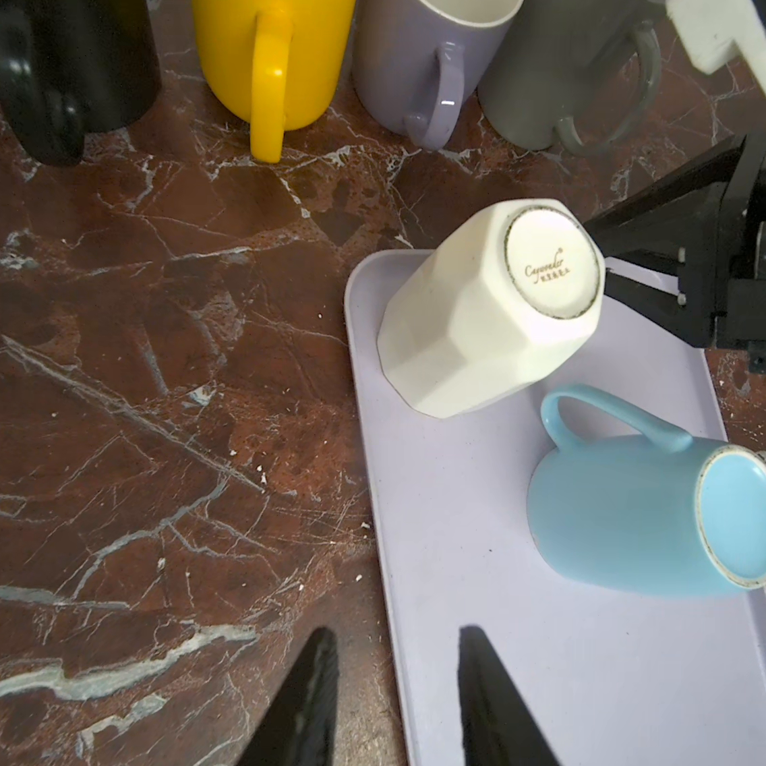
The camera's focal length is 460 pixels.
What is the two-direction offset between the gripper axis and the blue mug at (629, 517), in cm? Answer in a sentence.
In the tool frame, pointing the fingers straight at the blue mug at (629, 517) calls for a shift of 11.4 cm right and 6.0 cm down.
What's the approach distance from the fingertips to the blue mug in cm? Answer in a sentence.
Counting only the direction the gripper points, the blue mug is ahead of the jaw tips by 10.8 cm.
